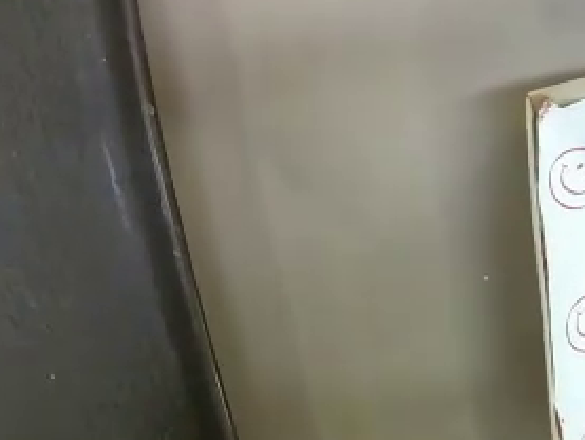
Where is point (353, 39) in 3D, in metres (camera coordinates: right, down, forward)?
(0.016, -0.050, 0.208)

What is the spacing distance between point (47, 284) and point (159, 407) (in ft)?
0.165

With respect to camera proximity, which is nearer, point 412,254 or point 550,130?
point 550,130

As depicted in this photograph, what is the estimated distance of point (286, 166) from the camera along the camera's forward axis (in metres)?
0.215

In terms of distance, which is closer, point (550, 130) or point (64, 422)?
point (550, 130)

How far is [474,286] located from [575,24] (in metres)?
0.081

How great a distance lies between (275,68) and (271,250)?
0.168ft

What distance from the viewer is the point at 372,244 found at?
0.217 metres

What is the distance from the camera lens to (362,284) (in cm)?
21.9

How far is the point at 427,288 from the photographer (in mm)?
217

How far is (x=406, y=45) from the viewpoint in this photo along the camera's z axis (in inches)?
8.14

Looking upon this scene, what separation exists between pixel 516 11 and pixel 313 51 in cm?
5.7

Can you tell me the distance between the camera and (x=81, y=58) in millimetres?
212

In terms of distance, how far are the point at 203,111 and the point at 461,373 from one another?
0.352 ft

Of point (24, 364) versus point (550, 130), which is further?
point (24, 364)

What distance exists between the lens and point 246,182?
21.7 centimetres

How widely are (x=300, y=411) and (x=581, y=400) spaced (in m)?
0.087

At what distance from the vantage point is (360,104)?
211mm

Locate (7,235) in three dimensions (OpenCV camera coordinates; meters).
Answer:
(-0.087, 0.003, 0.223)

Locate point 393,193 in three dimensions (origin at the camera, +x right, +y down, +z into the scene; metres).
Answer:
(0.028, -0.008, 0.214)

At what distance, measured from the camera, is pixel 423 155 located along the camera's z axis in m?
0.211
